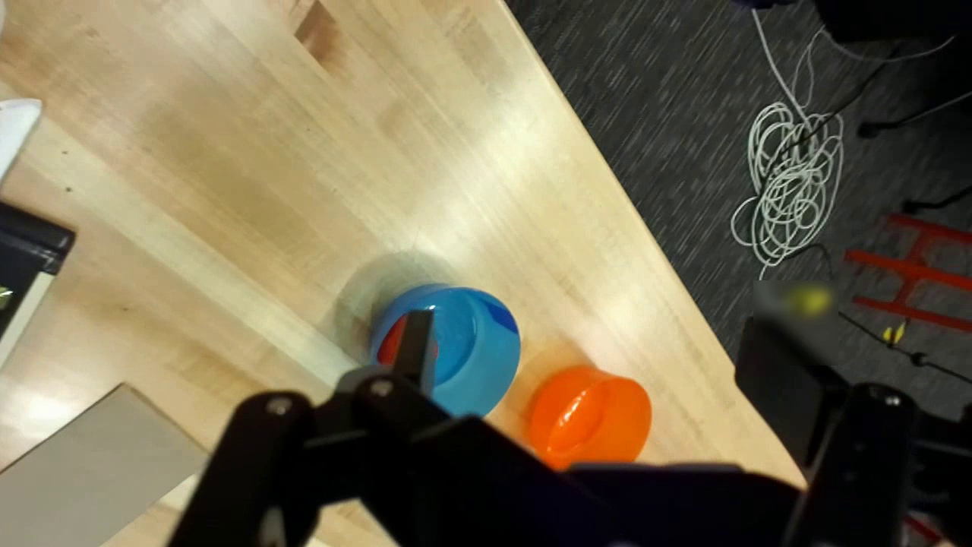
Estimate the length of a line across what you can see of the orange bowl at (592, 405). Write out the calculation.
Real size ≈ 11.9 cm
Edges: (529, 421), (651, 408)
Size in the image = sqrt((651 - 529)^2 + (421 - 408)^2) = 123 px
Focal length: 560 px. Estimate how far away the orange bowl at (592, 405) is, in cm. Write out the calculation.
Depth = focal length * real size / size in the image = 560 * 11.9 / 123 = 54.2 cm
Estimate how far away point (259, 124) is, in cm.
35.0
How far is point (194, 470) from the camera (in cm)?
39.7
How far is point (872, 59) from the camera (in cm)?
229.6
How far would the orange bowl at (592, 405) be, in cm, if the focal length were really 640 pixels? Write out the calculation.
Depth = focal length * real size / size in the image = 640 * 11.9 / 123 = 61.9 cm
